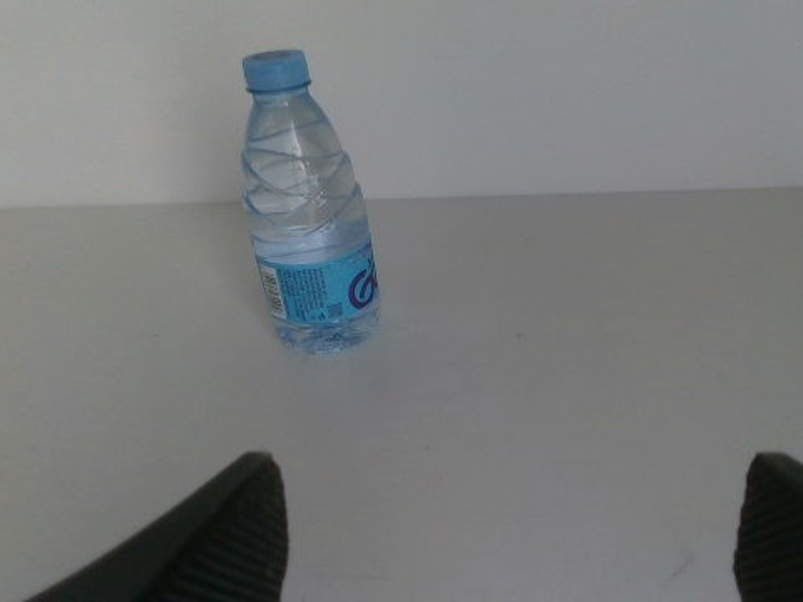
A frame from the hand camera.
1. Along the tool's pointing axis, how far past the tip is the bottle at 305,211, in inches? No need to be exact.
11 in.
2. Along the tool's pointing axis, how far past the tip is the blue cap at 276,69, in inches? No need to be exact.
11 in.
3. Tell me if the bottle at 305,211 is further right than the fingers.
No.
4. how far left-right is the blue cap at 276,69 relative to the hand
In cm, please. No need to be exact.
Left by 10 cm.
